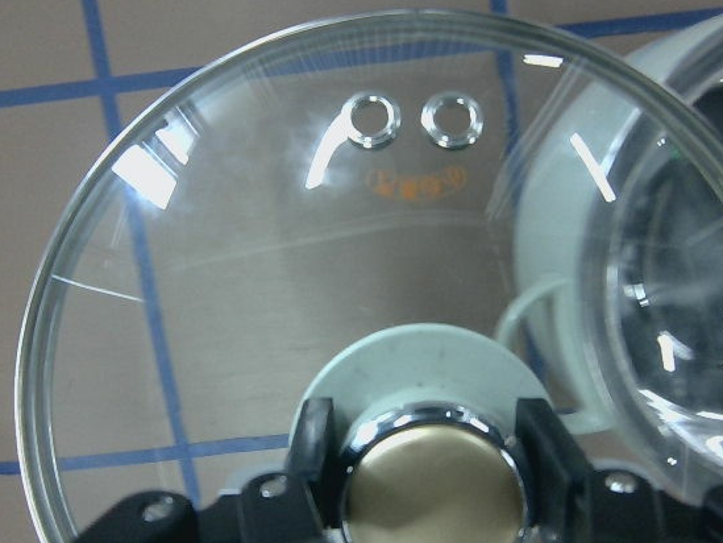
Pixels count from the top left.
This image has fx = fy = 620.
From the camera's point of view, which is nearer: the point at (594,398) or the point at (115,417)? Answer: The closer one is the point at (594,398).
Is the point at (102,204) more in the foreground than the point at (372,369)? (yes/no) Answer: no
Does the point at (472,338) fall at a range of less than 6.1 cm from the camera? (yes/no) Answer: no
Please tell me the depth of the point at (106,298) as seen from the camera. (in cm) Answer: 39.9 cm, roughly.
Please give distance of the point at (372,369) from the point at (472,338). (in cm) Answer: Looks like 2.6 cm.
